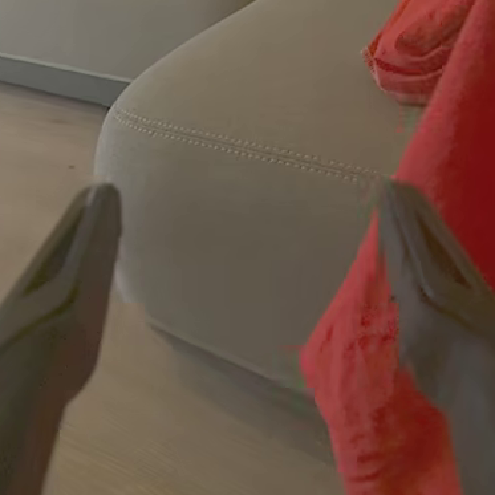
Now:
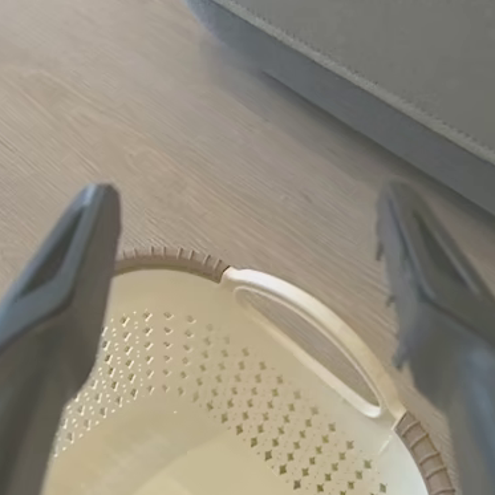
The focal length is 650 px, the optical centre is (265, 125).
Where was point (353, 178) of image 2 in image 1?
[333, 469]
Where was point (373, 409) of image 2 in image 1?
out of view
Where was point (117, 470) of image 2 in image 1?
out of view
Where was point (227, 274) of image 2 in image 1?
out of view
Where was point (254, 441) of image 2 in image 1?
out of view
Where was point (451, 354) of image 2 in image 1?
on the gripper
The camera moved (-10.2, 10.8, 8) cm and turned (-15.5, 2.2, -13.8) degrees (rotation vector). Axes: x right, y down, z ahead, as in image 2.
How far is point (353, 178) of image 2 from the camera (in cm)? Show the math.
In image 1: (333, 469)
Lens distortion: small
Without the rotation = (333, 469) rotated by (15.5, -2.2, 13.8) degrees = (247, 272)
Disparity in x = 247 - 353 = -106 px
Pixels from centre = 247 - 265 = -18 px
Depth = (focal length * move right - pixels from centre * move ahead) / disparity = (650 * (-10.2) - (-18) * 8) / (-106) = (-6630 - (-144)) / (-106) = -6486 / (-106) = 61.2 cm
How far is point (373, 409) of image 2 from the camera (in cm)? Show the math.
In image 1: out of view, so can't triangulate
Depth: about 31.7 cm
